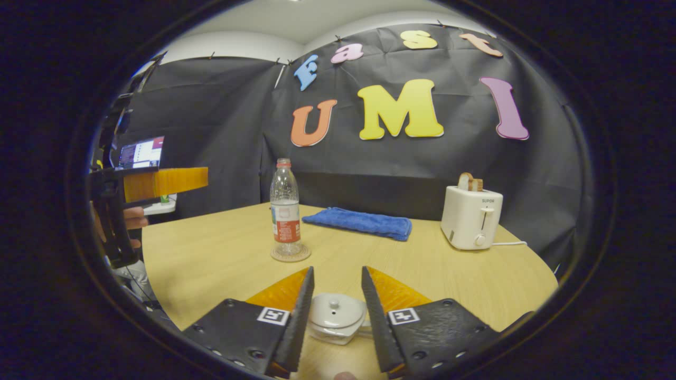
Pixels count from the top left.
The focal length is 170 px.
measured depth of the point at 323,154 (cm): 82.6
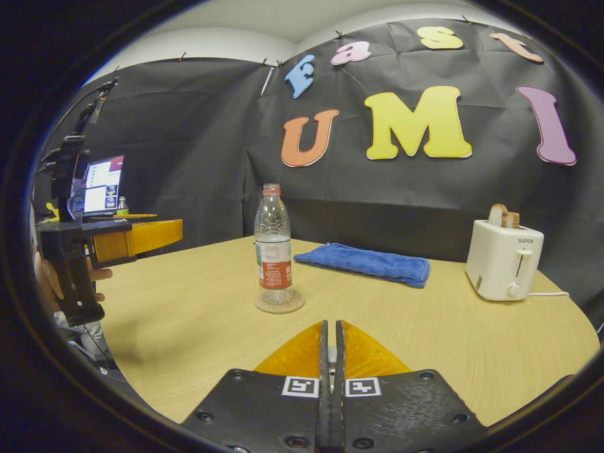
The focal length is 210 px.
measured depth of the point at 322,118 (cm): 82.8
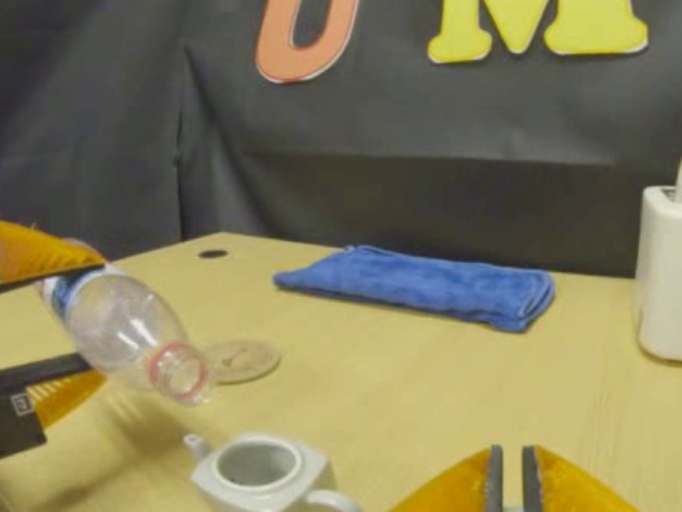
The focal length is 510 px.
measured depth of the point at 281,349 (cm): 51.1
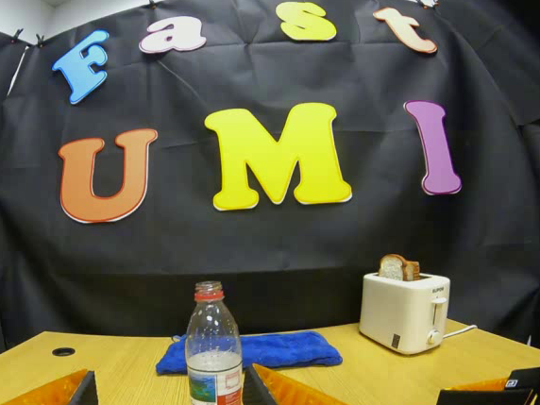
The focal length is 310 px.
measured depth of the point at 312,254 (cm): 68.2
